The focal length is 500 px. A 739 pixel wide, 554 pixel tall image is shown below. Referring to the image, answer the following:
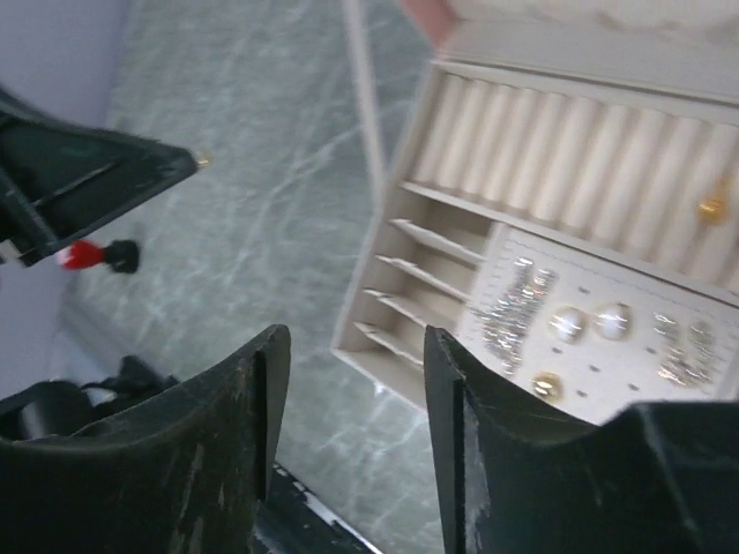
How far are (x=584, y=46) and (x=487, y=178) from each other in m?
0.070

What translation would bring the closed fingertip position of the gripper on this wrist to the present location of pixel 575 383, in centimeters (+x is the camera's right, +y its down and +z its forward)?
(9.0, 2.7, 6.0)

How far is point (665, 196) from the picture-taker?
0.199m

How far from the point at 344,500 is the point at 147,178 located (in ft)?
0.890

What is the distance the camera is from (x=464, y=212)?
0.860ft

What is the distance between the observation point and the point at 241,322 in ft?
1.526

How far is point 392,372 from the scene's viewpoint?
0.267 metres

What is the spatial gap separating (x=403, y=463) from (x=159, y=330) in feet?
1.083

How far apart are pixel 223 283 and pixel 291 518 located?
22.0 centimetres

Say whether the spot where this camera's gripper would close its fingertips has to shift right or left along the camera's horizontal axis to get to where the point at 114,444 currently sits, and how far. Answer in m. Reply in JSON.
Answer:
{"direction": "left", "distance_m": 0.028}

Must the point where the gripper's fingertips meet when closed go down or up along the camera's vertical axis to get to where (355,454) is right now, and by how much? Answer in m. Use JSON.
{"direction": "down", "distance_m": 0.116}

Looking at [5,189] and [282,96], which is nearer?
[5,189]

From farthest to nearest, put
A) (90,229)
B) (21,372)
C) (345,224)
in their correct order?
(21,372), (345,224), (90,229)

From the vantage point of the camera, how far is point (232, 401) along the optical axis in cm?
9.5

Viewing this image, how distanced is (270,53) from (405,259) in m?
0.276

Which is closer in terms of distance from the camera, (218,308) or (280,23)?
(280,23)

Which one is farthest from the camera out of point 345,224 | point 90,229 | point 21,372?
point 21,372

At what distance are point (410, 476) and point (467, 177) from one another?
213 millimetres

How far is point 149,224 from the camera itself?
57.0cm

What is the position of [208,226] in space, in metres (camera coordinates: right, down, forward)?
(-0.161, -0.050, 0.501)

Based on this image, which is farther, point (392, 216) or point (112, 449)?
point (392, 216)

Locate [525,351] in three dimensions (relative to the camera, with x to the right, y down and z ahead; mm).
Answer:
(70, 33, 222)

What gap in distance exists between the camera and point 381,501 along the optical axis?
36.3 cm

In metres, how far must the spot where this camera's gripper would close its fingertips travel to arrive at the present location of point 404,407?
0.220

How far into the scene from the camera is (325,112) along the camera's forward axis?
408mm

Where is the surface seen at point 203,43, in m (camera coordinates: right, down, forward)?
(-0.171, -0.242, 0.516)

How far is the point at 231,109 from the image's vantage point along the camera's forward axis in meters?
0.483
